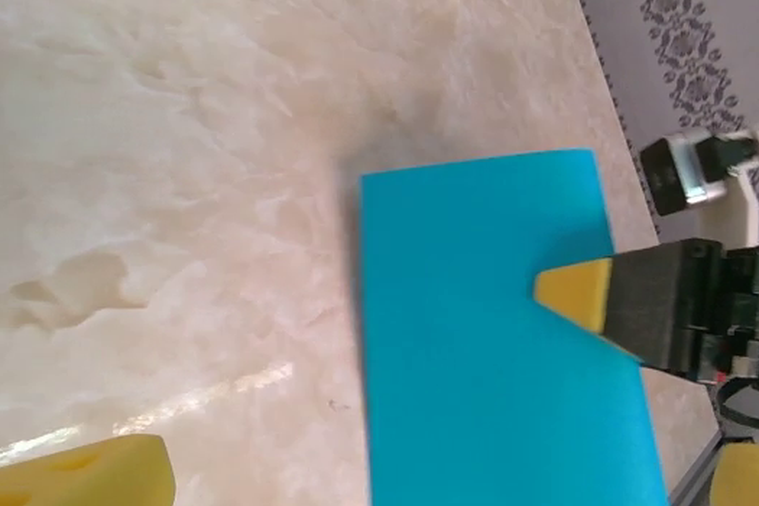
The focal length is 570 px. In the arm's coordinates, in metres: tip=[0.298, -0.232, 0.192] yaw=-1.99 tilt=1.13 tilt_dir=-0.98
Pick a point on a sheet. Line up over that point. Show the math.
Sheet: pixel (492, 370)
Where the gripper would land: (77, 485)
Error right in the picture ≈ 0.148 m
Error up in the picture ≈ 0.057 m
Picture right, in the arm's axes = (cos(yaw), sin(yaw)) = (cos(-1.99), sin(-1.99)) = (-0.407, -0.913)
Picture up, in the arm's axes = (-sin(yaw), cos(yaw)) = (0.913, -0.407)
Move = error right × picture right + error up × picture up = 0.148 × (-0.407, -0.913) + 0.057 × (0.913, -0.407) = (-0.008, -0.158) m
Target = tip + move = (0.298, -0.232) + (-0.008, -0.158) = (0.290, -0.390) m
Distance to move = √((-0.008)² + (-0.158)²) = 0.158 m
Lined up before moving (within 0.02 m)? 0.158 ≥ 0.02, so no
